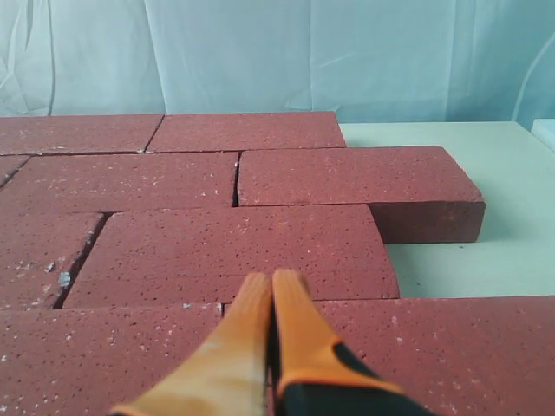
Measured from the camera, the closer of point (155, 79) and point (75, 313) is point (75, 313).
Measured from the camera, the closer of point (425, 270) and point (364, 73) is point (425, 270).
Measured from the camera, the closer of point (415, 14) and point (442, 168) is point (442, 168).
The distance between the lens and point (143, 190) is 0.43 metres.
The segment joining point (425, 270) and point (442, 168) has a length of 0.12 metres.
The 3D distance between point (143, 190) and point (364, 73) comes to 0.41 metres.
